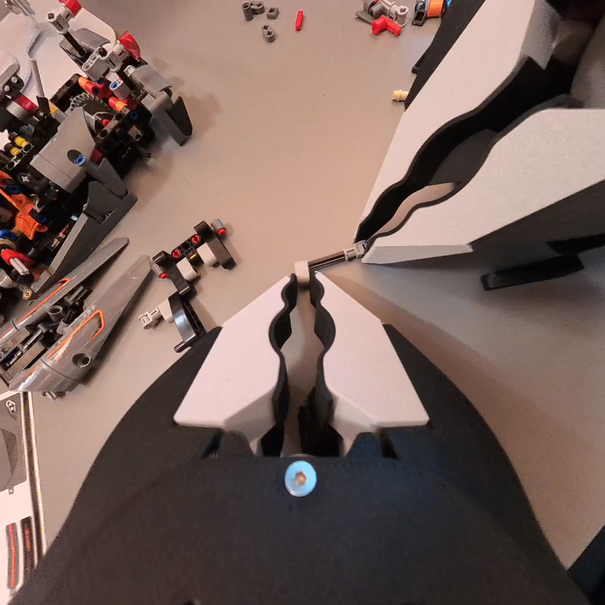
What's the distance to the point at column 176, row 42 from the camera position?
Answer: Roughly 224 mm
Depth to the pale grey plastic bush at column 301, row 269, please.
Answer: Roughly 149 mm
From where the camera stands, is the point at column 35, row 472 or the point at column 371, row 600 closer?
Answer: The point at column 371, row 600
